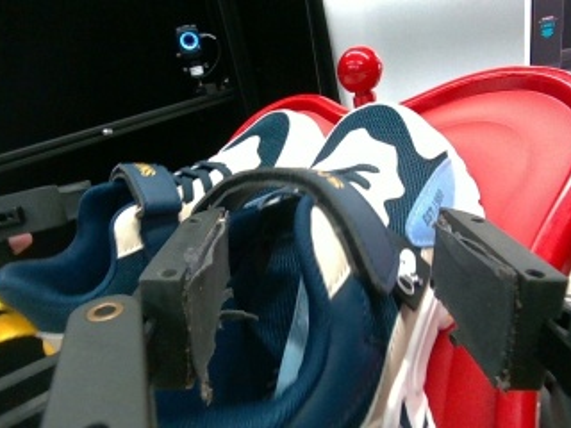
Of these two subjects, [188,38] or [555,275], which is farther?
[188,38]

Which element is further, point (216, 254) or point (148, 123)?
point (148, 123)

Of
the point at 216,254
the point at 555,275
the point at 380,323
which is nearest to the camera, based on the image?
the point at 555,275

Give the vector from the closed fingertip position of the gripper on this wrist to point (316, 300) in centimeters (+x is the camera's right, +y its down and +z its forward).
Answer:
(-0.3, 1.9, 0.1)

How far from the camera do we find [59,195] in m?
0.23

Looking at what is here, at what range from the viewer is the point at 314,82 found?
152.4 cm

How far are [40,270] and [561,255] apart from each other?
0.25m

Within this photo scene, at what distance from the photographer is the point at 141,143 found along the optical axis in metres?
1.20

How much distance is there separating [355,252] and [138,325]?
7.1cm

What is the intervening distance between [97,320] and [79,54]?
1.24 m

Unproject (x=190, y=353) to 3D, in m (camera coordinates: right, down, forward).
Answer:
(-0.018, 0.026, 0.072)

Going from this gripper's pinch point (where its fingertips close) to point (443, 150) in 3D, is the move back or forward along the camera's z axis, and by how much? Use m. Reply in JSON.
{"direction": "forward", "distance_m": 0.063}

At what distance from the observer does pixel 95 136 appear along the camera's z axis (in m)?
1.09

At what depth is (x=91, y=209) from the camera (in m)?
0.22

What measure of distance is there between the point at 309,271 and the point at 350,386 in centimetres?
3.4

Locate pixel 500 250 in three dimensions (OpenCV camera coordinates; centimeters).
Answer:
(4.3, 0.7, 7.7)

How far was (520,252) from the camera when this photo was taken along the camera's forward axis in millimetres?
76

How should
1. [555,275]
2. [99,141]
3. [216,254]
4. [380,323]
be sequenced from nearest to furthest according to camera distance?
[555,275]
[216,254]
[380,323]
[99,141]

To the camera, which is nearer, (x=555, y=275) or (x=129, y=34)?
(x=555, y=275)

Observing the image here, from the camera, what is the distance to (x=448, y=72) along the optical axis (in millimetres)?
1415

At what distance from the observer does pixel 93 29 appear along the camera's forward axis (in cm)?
110.0

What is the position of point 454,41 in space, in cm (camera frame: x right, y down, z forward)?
(60.1, -61.4, 135.6)

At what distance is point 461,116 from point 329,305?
0.18 m

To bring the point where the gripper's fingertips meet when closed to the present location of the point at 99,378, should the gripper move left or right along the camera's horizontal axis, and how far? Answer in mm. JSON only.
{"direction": "left", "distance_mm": 37}

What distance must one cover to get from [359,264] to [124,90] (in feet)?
4.04

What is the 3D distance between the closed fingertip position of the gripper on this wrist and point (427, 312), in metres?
0.05

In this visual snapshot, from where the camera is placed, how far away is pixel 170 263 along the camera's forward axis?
75mm
